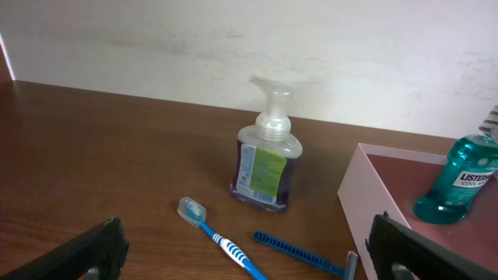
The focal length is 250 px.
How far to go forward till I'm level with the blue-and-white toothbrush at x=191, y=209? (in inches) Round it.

Approx. 7 inches.

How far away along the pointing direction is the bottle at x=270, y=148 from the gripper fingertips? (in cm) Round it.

That'd be 19 centimeters.

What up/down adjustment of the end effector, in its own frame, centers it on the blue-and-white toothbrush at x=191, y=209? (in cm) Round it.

The gripper should go 14 centimeters down.

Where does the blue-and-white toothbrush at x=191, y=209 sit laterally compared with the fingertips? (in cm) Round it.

7 centimeters to the left, approximately.

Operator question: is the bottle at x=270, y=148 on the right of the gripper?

yes

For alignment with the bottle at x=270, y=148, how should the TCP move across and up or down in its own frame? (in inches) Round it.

It's 1 inch to the right and 3 inches down.

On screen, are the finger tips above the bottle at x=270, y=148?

No.

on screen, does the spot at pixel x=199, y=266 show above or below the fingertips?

The spot at pixel x=199, y=266 appears below the fingertips in the photo.

